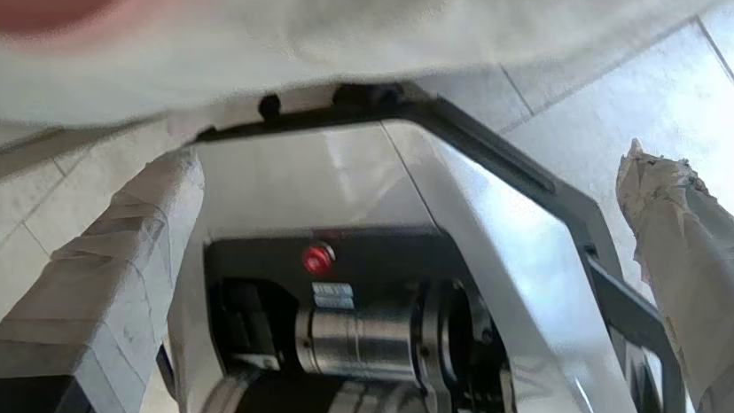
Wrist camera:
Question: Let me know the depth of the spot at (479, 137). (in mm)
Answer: 455

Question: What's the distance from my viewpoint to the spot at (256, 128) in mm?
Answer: 529

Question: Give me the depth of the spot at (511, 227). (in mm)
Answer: 450

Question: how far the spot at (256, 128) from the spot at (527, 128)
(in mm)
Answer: 317

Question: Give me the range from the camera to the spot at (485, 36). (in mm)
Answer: 172

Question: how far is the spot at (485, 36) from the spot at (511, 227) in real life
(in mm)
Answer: 297

